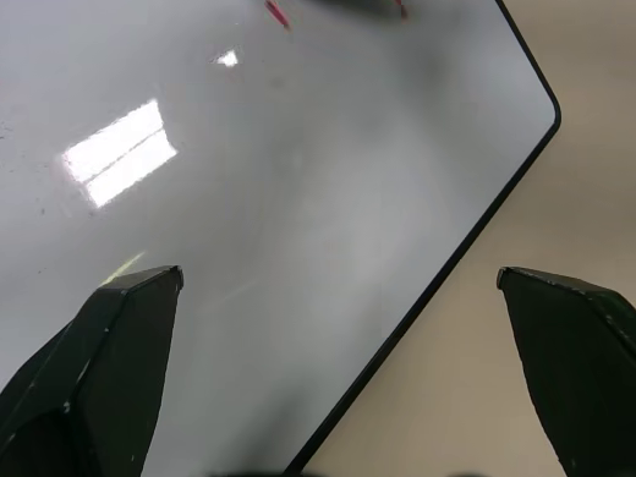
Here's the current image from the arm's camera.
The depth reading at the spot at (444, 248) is 192 mm.
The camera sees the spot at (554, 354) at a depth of 84 mm.
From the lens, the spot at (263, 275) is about 147 mm away.
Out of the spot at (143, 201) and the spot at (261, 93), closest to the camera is the spot at (143, 201).
